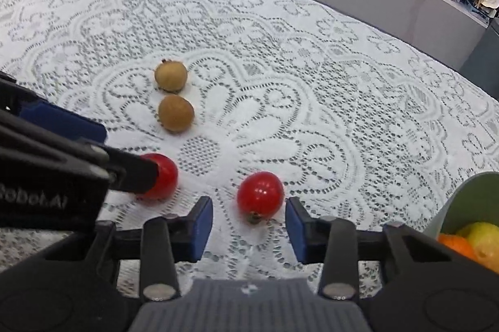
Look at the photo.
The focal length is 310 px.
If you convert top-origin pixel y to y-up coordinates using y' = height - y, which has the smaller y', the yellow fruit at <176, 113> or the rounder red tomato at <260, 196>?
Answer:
the rounder red tomato
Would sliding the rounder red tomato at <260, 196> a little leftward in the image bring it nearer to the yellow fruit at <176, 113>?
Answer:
yes
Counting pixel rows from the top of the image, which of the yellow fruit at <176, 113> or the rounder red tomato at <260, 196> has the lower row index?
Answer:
the yellow fruit
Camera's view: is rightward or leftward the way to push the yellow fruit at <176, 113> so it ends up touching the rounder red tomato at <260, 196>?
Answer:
rightward
